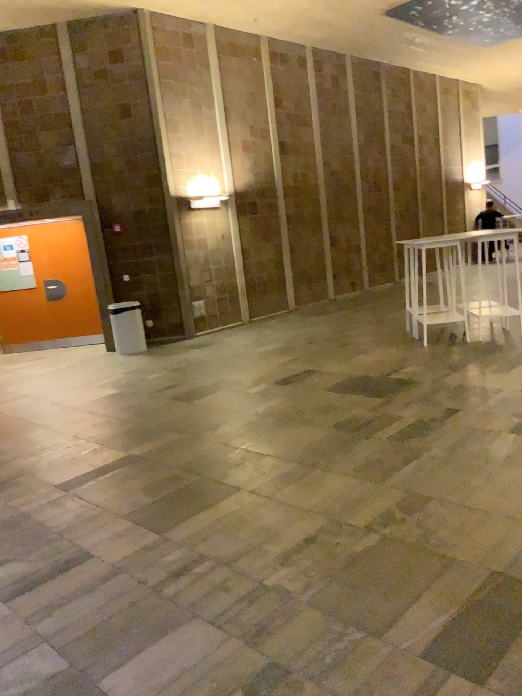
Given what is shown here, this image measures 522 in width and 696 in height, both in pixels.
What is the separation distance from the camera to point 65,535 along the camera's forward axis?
3.05 meters

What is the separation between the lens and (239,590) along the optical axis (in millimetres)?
2408

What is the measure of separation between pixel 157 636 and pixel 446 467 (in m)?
1.87

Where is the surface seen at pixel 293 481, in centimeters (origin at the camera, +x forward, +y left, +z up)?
(338, -20, -82)

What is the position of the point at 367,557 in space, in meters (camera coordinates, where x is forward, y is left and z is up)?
(2.52, -0.47, -0.94)

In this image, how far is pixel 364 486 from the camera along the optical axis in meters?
3.20

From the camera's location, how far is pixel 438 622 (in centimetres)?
207

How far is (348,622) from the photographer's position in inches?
83.8

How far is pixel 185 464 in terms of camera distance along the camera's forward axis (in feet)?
12.5

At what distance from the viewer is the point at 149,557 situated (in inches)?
108

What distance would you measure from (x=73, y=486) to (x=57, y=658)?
5.30 ft

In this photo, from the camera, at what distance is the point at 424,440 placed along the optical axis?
3736 mm

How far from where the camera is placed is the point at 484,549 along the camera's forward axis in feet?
8.11

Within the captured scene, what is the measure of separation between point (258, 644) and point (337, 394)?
9.83 ft

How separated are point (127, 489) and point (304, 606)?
63.9 inches

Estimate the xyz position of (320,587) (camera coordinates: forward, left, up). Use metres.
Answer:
(2.35, -0.25, -1.01)
